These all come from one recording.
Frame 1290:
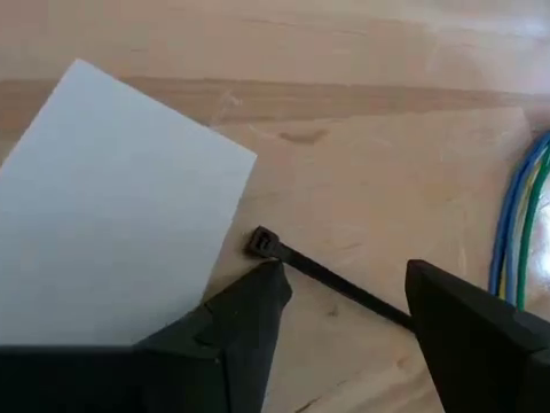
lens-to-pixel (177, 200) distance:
3.8 inches
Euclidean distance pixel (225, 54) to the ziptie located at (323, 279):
2.9 inches
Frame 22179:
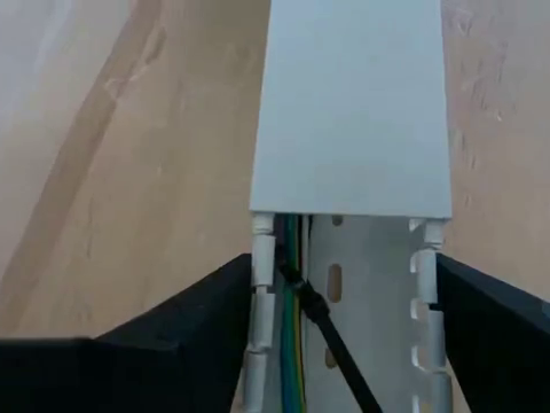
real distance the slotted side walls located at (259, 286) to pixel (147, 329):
1.5 inches
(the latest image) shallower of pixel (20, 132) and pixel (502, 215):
Pixel (502, 215)
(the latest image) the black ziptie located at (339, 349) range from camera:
4.7 inches
